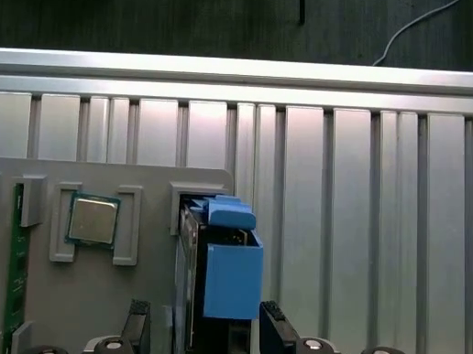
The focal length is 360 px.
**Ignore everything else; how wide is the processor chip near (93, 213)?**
35 mm

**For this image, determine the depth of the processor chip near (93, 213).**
266 mm

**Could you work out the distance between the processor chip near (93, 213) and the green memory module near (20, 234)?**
54 mm

